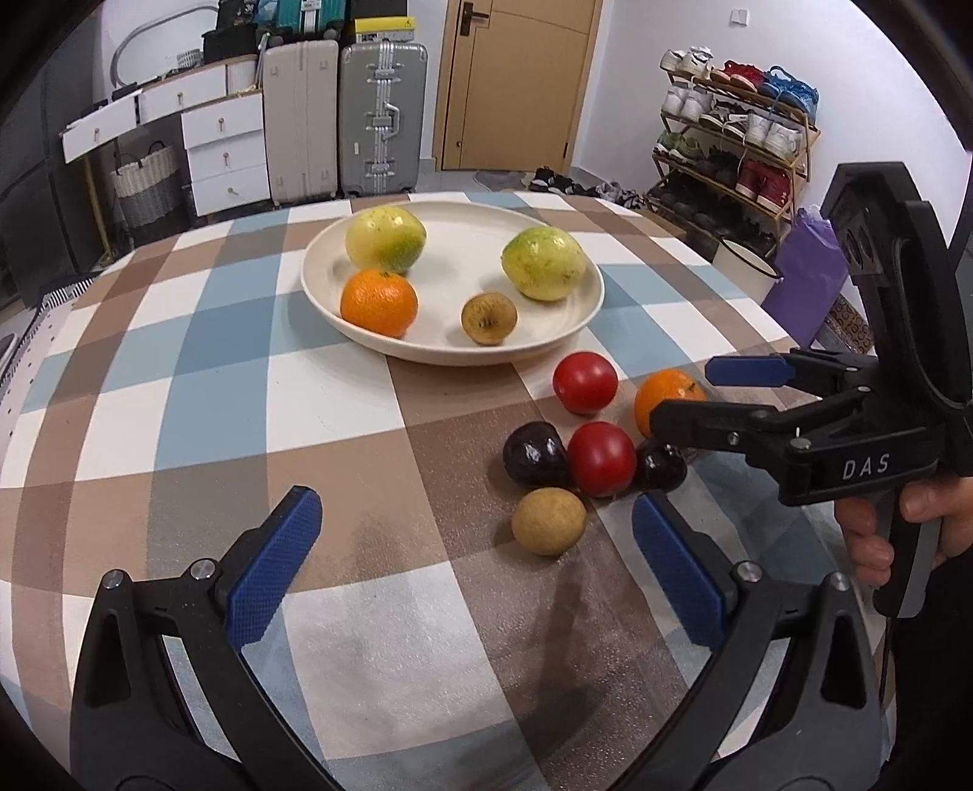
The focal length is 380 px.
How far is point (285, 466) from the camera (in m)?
0.144
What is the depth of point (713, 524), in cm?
14.4
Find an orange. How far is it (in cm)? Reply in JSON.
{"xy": [380, 303], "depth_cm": 17.6}
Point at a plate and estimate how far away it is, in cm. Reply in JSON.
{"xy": [457, 264], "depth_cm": 26.6}
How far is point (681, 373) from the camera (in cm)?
16.6
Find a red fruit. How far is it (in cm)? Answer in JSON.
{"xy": [602, 457], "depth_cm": 13.8}
